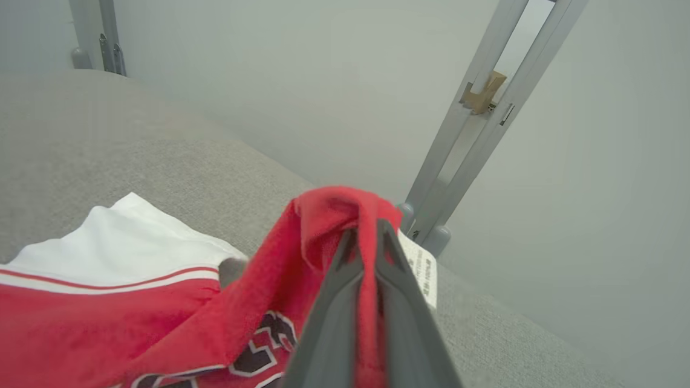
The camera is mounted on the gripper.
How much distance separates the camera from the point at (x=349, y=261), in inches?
3.4 in.

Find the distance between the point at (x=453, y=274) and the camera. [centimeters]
Around 32.8 cm.

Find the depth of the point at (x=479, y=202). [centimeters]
Roughly 54.3 cm.

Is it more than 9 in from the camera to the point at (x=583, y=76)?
yes

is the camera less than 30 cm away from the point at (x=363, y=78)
no

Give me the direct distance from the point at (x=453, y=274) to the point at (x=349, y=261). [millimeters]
Straight line: 280 mm.

